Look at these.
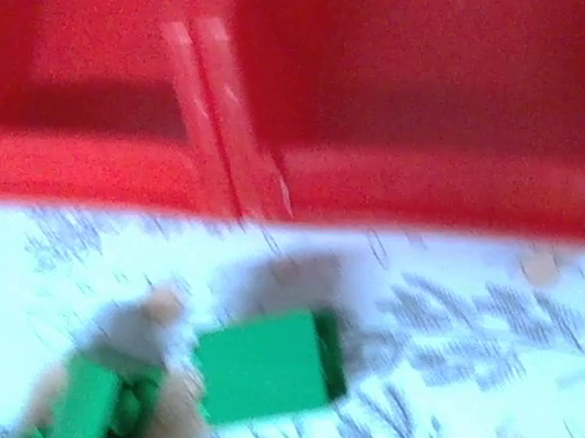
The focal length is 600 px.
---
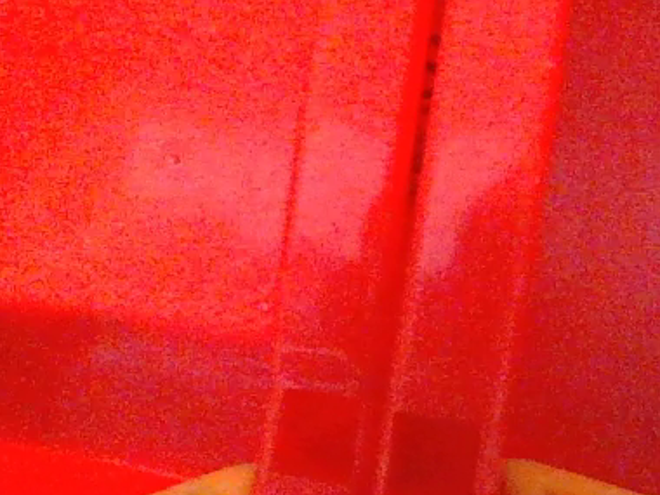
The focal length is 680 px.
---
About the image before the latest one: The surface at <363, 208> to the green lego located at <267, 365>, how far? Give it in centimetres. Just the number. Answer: 5.6
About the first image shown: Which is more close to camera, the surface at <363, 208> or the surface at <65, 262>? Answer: surface at <363, 208>
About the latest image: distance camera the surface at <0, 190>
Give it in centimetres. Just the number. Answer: 15.2
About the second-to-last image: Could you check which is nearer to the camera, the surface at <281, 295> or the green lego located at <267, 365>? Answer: green lego located at <267, 365>
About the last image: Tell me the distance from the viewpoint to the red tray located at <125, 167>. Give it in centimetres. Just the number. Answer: 14.7
